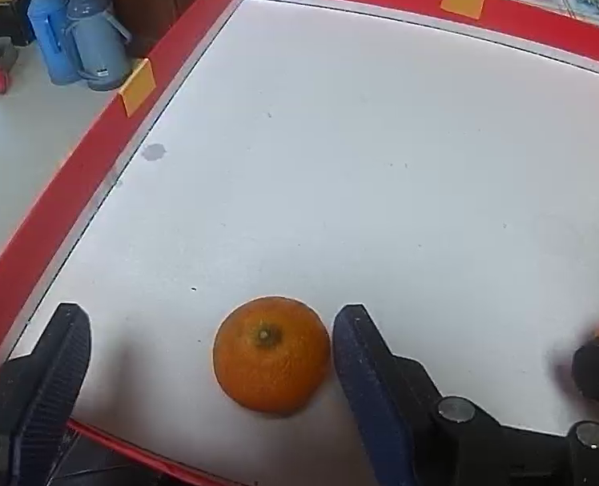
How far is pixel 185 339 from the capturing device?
14.7 cm

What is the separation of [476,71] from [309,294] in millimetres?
160

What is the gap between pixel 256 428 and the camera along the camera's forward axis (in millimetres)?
133

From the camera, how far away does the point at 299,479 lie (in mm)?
126

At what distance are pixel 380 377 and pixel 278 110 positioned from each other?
0.146 metres

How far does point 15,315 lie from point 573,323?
18.9 centimetres

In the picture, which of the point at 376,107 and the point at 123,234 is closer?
the point at 123,234

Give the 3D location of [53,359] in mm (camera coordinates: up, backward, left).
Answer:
(-25, -89, 48)

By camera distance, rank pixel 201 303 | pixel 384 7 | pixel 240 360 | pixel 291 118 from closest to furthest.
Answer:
pixel 240 360 → pixel 201 303 → pixel 291 118 → pixel 384 7

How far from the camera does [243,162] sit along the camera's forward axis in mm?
191

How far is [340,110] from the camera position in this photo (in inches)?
8.34

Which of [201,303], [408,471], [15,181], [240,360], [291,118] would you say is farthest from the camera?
[15,181]

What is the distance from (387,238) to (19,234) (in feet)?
0.401

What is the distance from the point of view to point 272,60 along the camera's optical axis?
0.767 ft

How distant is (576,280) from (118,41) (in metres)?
1.545

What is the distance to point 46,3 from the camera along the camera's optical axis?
1.278 meters

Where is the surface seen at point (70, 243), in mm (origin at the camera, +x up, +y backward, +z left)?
(-1, -161, 80)

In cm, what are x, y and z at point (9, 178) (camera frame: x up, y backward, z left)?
(17.7, -126.2, 84.6)

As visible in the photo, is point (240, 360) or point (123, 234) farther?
point (123, 234)

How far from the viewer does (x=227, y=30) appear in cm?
25.0

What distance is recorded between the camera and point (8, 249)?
0.131 metres

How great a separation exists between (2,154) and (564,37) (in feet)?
5.031

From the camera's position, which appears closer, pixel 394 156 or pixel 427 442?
pixel 427 442
